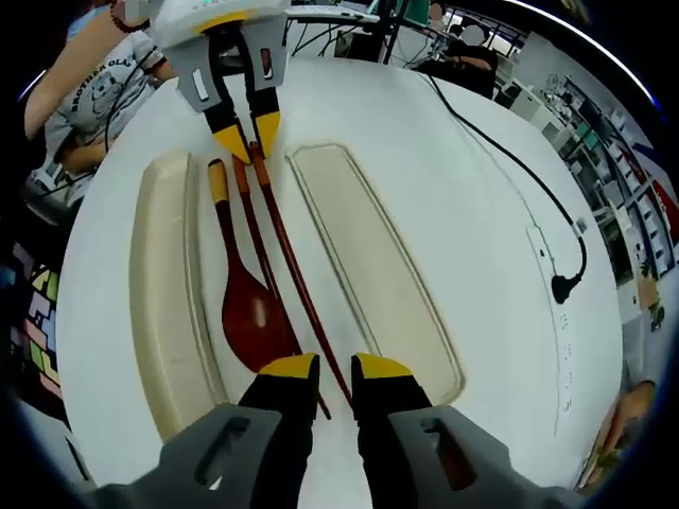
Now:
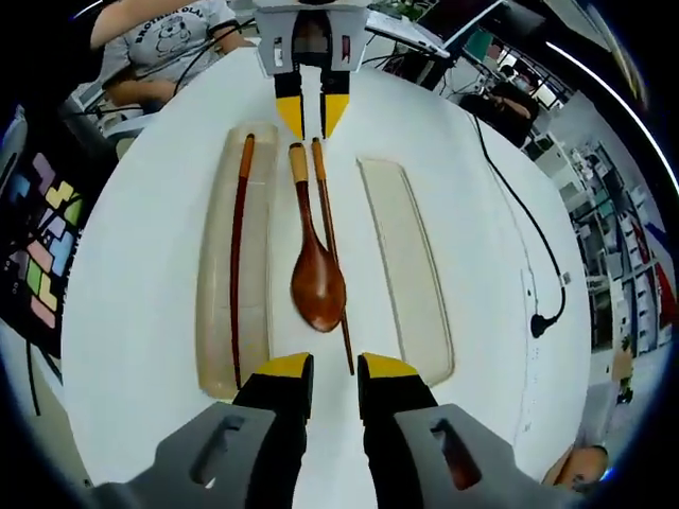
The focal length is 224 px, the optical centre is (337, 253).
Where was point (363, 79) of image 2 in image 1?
[294, 71]
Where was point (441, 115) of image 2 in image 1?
[391, 83]
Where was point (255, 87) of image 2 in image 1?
[180, 117]
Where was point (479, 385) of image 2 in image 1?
[501, 386]
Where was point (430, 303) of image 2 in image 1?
[411, 307]
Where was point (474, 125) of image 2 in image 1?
[432, 86]
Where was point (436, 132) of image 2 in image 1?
[385, 100]
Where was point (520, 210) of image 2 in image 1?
[506, 160]
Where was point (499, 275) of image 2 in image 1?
[500, 242]
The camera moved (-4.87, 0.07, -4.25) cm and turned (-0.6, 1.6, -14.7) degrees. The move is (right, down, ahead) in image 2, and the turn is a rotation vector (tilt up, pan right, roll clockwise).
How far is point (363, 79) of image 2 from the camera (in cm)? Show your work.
Match in image 1: (294, 71)
Lens distortion: too large to triangulate
Estimated depth: about 32.8 cm
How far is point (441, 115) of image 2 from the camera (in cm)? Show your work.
Match in image 1: (391, 83)
Lens distortion: too large to triangulate
Estimated depth: about 35.4 cm
